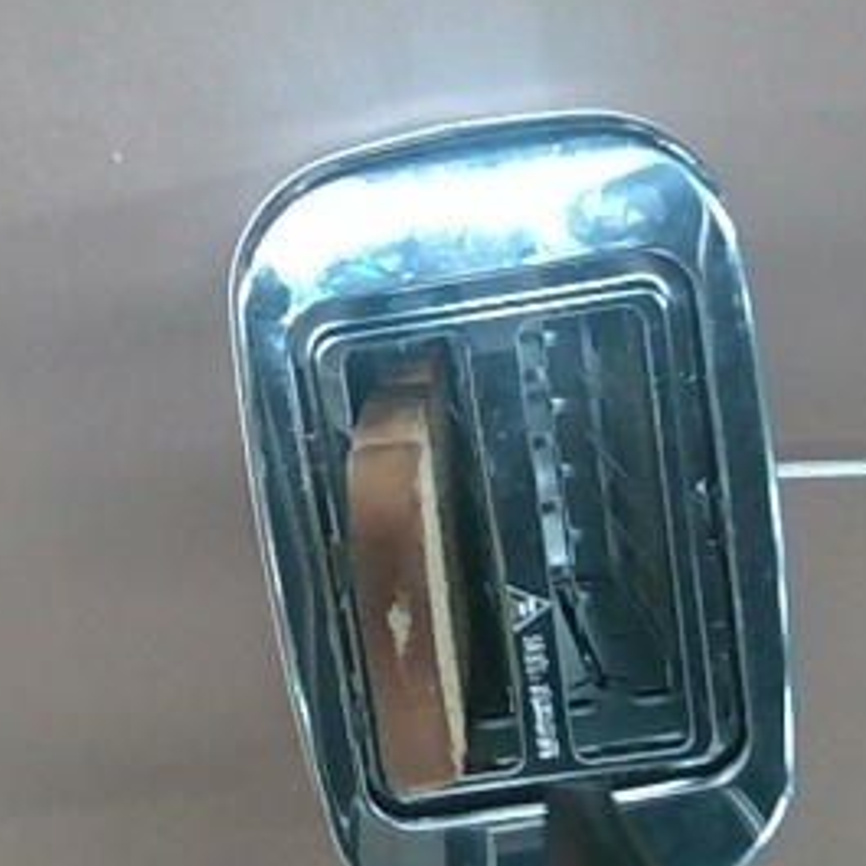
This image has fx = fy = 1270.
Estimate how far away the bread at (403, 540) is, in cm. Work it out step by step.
Actual span ≈ 11.9 cm
Endpoints: (391, 377), (423, 790)
Span in pixels = √((423 − 391)² + (790 − 377)²) = 414 px
Depth = focal length × actual span ÷ span in pixels = 1270 × 11.9 ÷ 414 = 36.5 cm
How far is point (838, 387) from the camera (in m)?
0.547
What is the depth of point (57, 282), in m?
0.559
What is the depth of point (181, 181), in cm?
54.9
